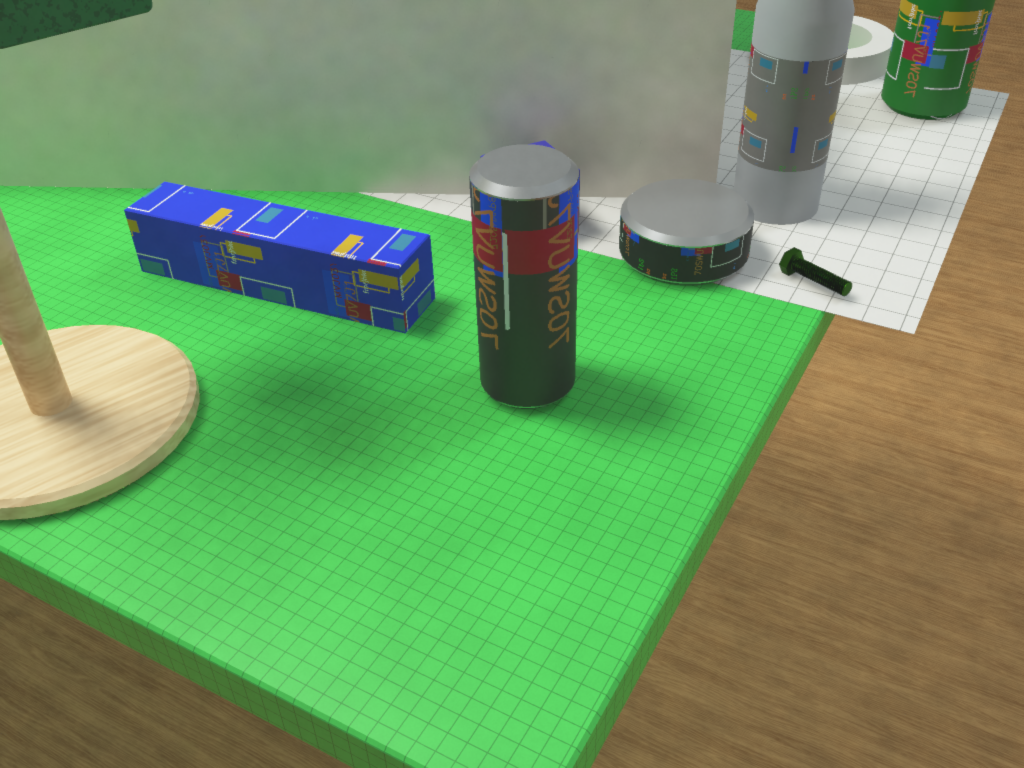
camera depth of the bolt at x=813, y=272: 636 mm
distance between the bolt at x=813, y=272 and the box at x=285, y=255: 325 mm
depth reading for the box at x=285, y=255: 613 mm
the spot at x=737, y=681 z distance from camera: 1496 mm
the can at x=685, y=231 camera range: 630 mm
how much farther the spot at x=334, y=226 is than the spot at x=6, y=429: 91 mm
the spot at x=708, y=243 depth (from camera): 624 mm
